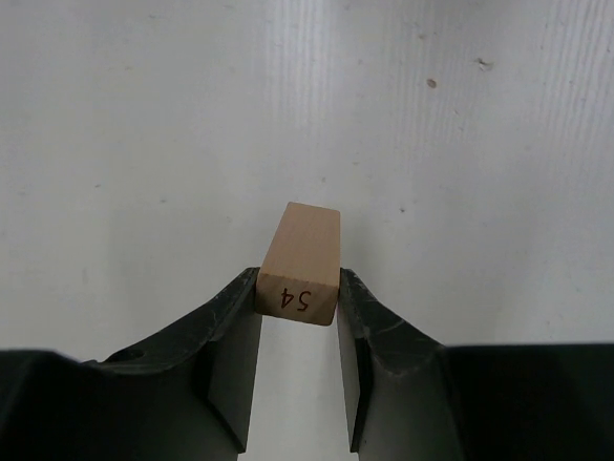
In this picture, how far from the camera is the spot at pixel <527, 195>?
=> The camera is separated from the spot at pixel <527, 195> by 22.1 centimetres.
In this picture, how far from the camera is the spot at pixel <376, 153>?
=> The camera is separated from the spot at pixel <376, 153> by 23.0 centimetres.
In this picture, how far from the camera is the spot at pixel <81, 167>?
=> The camera is separated from the spot at pixel <81, 167> by 26.2 centimetres.
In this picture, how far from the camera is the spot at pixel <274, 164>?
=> The camera is separated from the spot at pixel <274, 164> by 24.1 centimetres.
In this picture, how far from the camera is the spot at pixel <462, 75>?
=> The camera is separated from the spot at pixel <462, 75> by 21.4 centimetres.
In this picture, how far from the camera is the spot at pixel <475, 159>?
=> The camera is separated from the spot at pixel <475, 159> by 22.2 centimetres.
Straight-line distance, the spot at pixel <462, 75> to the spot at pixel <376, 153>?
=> The straight-line distance between the spot at pixel <462, 75> and the spot at pixel <376, 153> is 6.0 centimetres.
